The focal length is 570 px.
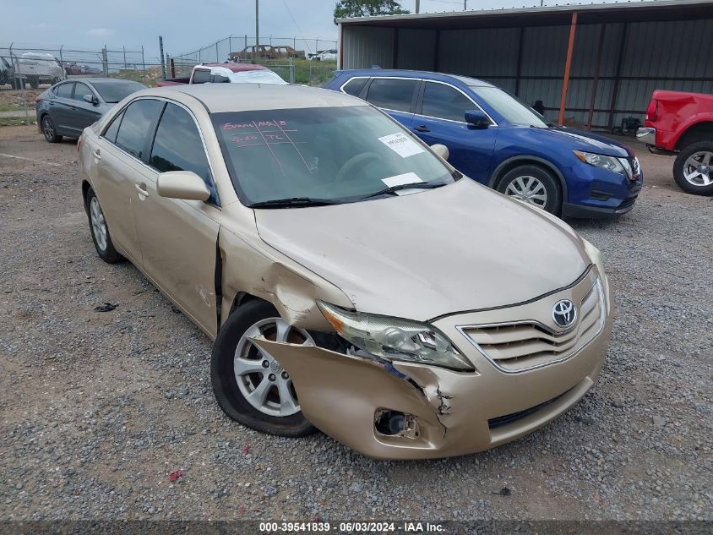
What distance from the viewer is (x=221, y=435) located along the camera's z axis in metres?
2.82

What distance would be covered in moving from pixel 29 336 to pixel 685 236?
21.9ft

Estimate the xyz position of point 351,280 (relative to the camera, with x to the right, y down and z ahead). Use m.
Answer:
(-0.02, 0.05, 2.39)

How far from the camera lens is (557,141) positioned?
6.58 metres

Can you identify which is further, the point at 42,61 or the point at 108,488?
the point at 42,61

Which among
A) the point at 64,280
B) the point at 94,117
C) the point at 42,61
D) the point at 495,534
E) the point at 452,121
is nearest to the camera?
the point at 495,534

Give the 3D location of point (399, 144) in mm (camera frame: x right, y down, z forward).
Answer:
(286, -828, 3821)

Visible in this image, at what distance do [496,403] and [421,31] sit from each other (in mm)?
20923

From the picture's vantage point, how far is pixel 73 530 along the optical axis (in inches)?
89.2

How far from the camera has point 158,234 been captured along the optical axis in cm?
364

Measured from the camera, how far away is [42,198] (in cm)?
804

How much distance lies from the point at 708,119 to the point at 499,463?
7930mm

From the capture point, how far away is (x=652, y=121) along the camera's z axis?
8910mm

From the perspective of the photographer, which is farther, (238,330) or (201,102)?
(201,102)

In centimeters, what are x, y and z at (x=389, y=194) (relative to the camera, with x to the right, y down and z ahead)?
(19, -42, 329)

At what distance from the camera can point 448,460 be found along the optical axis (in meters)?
2.64

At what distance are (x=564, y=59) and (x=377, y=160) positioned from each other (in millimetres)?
18272

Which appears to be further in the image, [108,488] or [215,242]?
[215,242]

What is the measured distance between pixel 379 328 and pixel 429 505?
0.80 m

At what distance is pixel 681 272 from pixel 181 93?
4630mm

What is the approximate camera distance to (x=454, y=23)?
1742cm

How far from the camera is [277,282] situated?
2566 mm

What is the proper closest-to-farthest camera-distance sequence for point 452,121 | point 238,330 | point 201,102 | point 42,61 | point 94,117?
point 238,330 → point 201,102 → point 452,121 → point 94,117 → point 42,61
